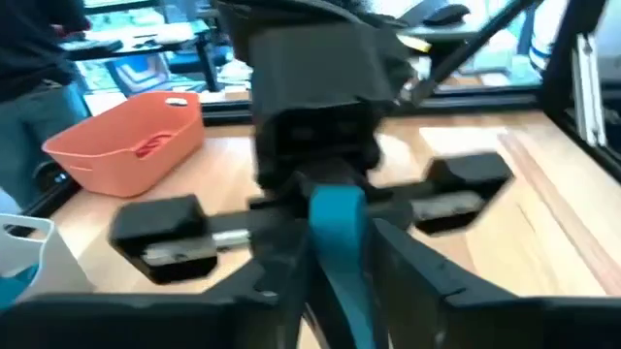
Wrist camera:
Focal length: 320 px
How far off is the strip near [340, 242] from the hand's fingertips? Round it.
1 centimetre in a straight line.
